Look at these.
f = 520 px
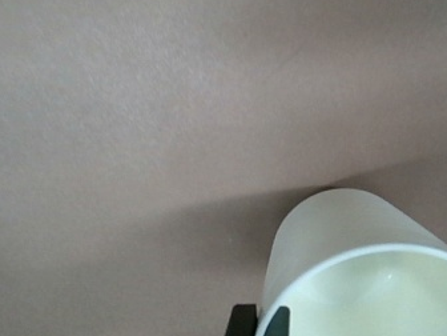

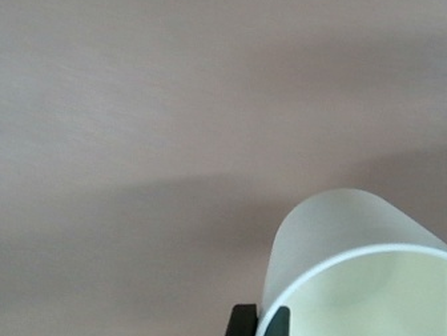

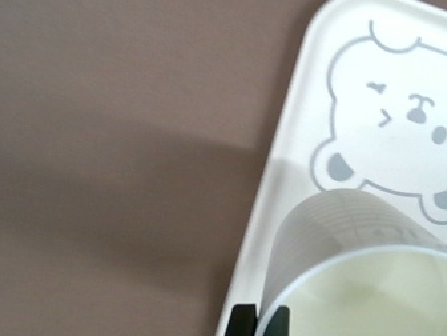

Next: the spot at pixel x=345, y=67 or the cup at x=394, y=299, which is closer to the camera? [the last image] The cup at x=394, y=299.
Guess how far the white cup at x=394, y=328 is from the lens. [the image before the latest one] 193 millimeters.
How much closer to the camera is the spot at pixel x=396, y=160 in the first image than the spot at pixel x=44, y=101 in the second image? 83 millimeters.
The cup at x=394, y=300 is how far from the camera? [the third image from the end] 207 millimeters.
